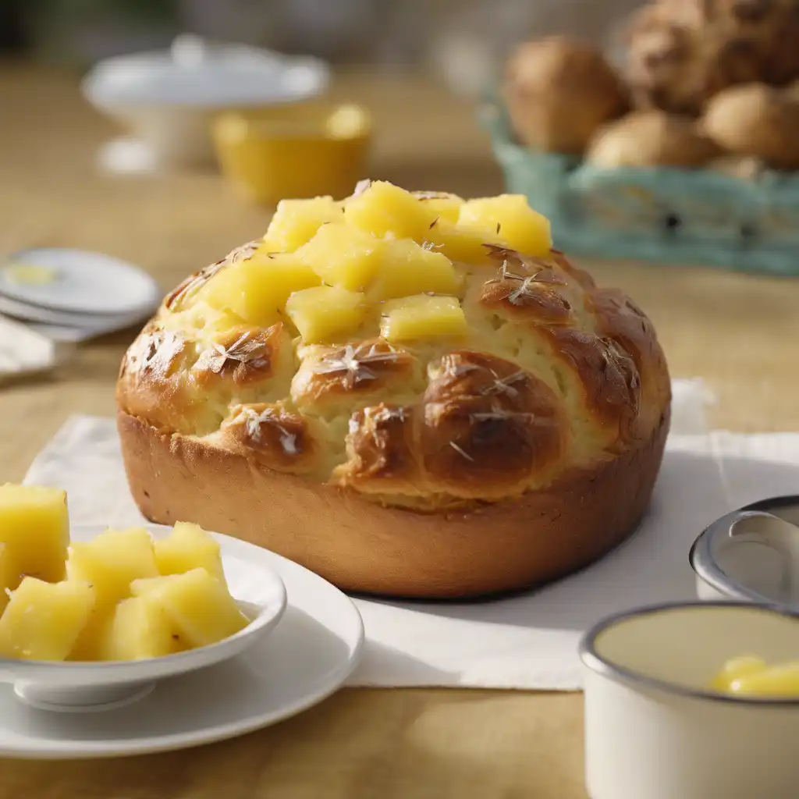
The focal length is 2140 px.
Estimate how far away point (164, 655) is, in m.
0.739
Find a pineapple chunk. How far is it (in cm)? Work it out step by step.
Location: (258, 286)
Endpoints: (199, 297), (315, 273)
Size in pixels = sqrt((315 - 199)**2 + (297 - 273)**2) = 118 px
Actual size ~ 4.8 cm
Depth = focal length * actual size / size in pixels = 2140 * 4.8 / 118 = 87.1 cm
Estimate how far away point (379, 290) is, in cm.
85.1
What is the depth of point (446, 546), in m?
0.829
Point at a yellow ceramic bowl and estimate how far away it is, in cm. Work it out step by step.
Location: (293, 150)
Endpoints: (217, 154), (368, 146)
Size in pixels = sqrt((368 - 217)**2 + (154 - 146)**2) = 151 px
Actual size ~ 10.3 cm
Depth = focal length * actual size / size in pixels = 2140 * 10.3 / 151 = 146.0 cm
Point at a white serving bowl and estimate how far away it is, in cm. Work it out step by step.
Location: (191, 97)
Endpoints: (104, 113), (325, 65)
Size in pixels = sqrt((325 - 104)**2 + (113 - 65)**2) = 226 px
Actual size ~ 16.8 cm
Depth = focal length * actual size / size in pixels = 2140 * 16.8 / 226 = 159.1 cm
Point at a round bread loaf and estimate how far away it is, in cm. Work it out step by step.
Location: (401, 398)
Endpoints: (122, 378), (665, 413)
Size in pixels = sqrt((665 - 122)**2 + (413 - 378)**2) = 544 px
Actual size ~ 21.6 cm
Depth = focal length * actual size / size in pixels = 2140 * 21.6 / 544 = 85.0 cm
